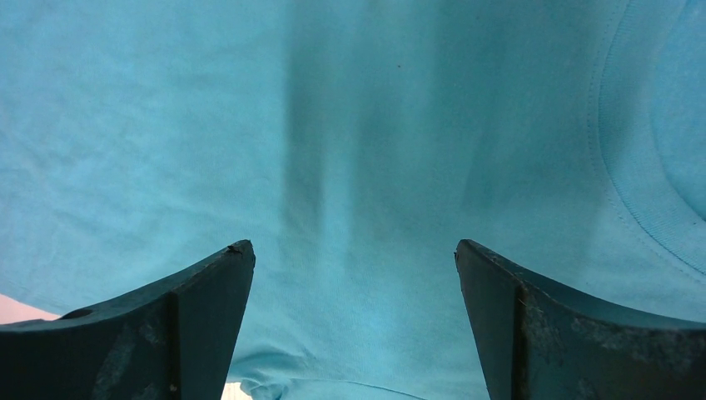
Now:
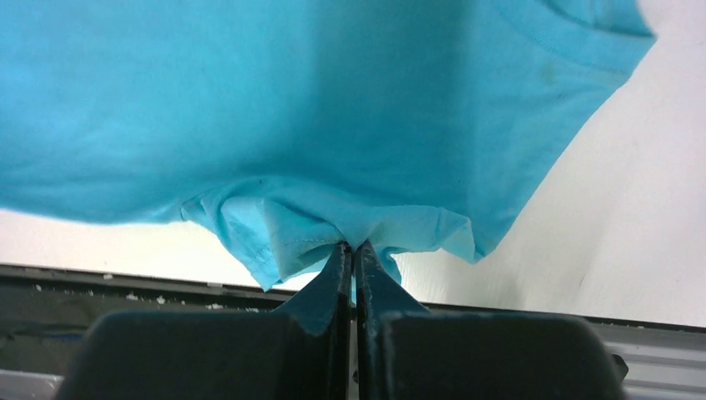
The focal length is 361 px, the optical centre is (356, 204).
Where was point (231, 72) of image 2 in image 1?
[325, 327]
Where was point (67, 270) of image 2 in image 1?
out of view
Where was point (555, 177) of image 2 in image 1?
out of view
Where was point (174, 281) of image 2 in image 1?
out of view
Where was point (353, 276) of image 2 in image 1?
on the gripper
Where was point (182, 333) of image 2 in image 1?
on the gripper
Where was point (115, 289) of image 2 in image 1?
out of view
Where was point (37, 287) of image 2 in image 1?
out of view
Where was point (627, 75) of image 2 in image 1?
out of view
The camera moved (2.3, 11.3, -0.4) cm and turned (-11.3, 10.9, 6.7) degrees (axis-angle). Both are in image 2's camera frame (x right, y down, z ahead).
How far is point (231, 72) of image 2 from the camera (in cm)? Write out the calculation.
In image 1: (325, 327)
Lens distortion: small
Without the rotation = (325, 327) rotated by (11.3, -10.9, -6.7) degrees = (267, 261)
Parallax in y = 261 - 72 = 189 px
Pixels from centre = 261 - 204 = 57 px
Depth = (focal length · move down - pixels from centre · move ahead) / parallax = (361 · 11.3 - 57 · (-0.4)) / 189 = (4079.3 - (-22.8)) / 189 = 4102.1 / 189 = 21.7 cm
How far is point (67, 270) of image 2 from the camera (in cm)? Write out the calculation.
In image 1: out of view, so can't triangulate
Depth ≈ 30.7 cm
